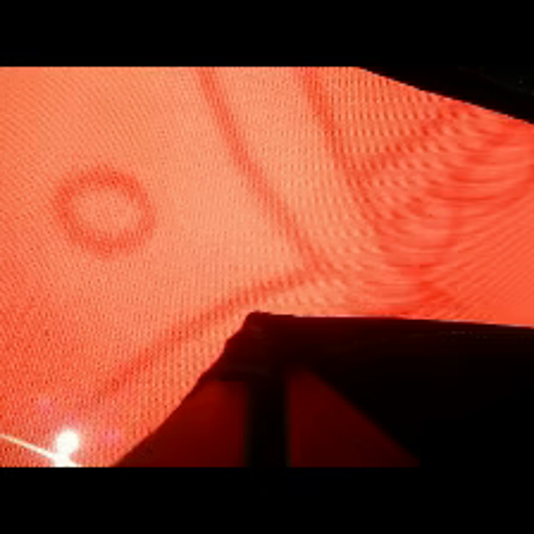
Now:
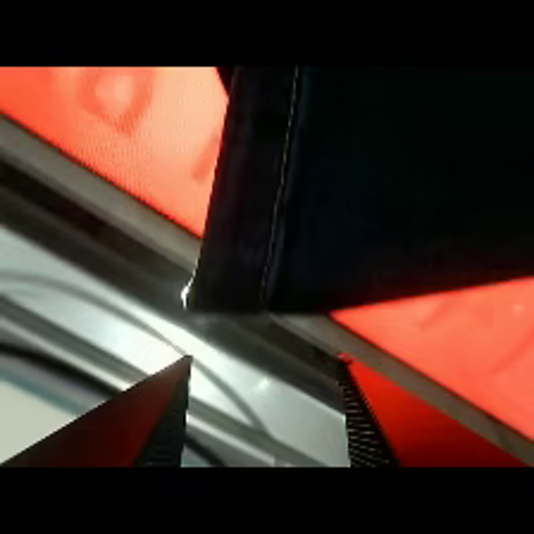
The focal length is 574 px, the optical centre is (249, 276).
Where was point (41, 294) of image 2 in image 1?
out of view
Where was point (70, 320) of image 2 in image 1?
out of view
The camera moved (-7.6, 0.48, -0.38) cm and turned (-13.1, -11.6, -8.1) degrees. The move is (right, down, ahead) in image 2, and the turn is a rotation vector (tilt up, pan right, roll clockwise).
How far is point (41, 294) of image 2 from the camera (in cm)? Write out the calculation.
Match in image 1: out of view, so can't triangulate
Depth ≈ 23.0 cm
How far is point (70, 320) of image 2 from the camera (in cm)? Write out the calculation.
Match in image 1: out of view, so can't triangulate
Depth ≈ 23.5 cm
